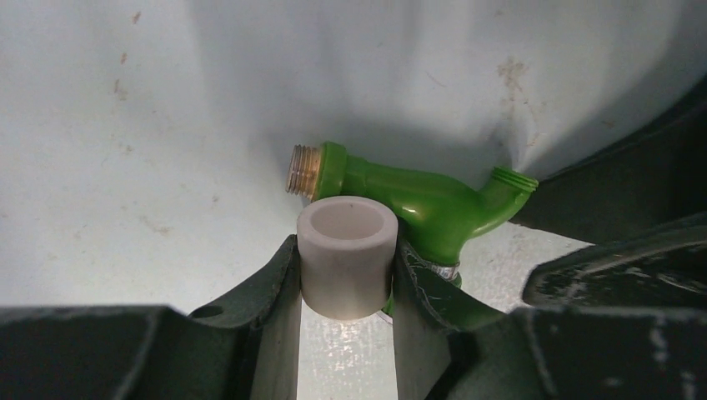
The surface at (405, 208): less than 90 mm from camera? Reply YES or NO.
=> NO.
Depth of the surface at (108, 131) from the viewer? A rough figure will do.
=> Somewhere near 142 mm.
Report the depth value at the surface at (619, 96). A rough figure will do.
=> Depth: 159 mm.
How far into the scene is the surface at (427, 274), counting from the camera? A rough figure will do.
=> Estimated at 102 mm.
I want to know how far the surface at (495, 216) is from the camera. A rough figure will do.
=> It's 153 mm away.
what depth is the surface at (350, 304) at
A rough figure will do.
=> Depth: 118 mm.
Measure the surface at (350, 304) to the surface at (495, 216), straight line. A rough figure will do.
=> My estimate is 75 mm.
